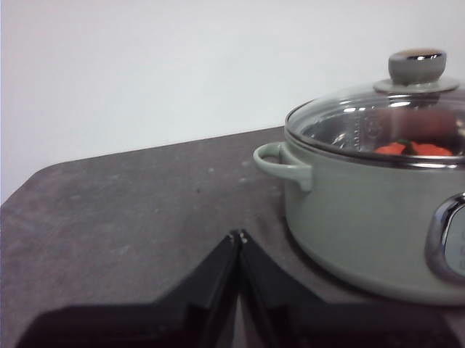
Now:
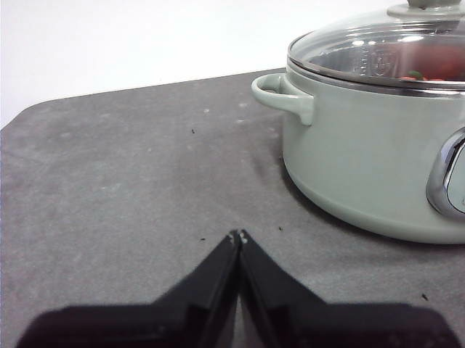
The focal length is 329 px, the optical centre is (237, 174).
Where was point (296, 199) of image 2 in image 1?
[300, 260]
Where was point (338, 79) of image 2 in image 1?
[332, 152]
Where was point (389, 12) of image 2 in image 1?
[374, 88]
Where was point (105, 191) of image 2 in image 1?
[114, 254]
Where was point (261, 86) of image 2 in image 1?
[262, 155]
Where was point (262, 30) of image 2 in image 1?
[261, 93]
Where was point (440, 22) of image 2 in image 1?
[423, 96]
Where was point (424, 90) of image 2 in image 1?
[413, 164]
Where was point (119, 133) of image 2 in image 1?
[127, 194]
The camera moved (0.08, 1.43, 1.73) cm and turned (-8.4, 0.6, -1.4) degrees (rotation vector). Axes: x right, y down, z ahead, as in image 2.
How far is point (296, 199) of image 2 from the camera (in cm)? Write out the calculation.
Match in image 1: (300, 260)
Lens distortion: small
Without the rotation = (300, 260) rotated by (8.4, -0.6, 1.4) degrees = (293, 211)
Shift in y = 211 − 199 = 12 px
Pixels from centre = 211 − 174 = 37 px
Depth = (focal length × move down − pixels from centre × move ahead) ÷ shift = (329 × 1.43 − 37 × 1.73) ÷ 12 = (470.47 − 64.01) ÷ 12 = 406.46 ÷ 12 = 33.9 cm
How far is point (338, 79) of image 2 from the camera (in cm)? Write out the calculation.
Match in image 1: (332, 152)
Lens distortion: small
Without the rotation = (332, 152) rotated by (8.4, -0.6, 1.4) degrees = (331, 105)
Shift in y = 105 − 79 = 26 px
Pixels from centre = 105 − 174 = -69 px
Depth = (focal length × move down − pixels from centre × move ahead) ÷ shift = (329 × 1.43 − (-69) × 1.73) ÷ 26 = (470.47 − (-119.37)) ÷ 26 = 589.84 ÷ 26 = 22.7 cm
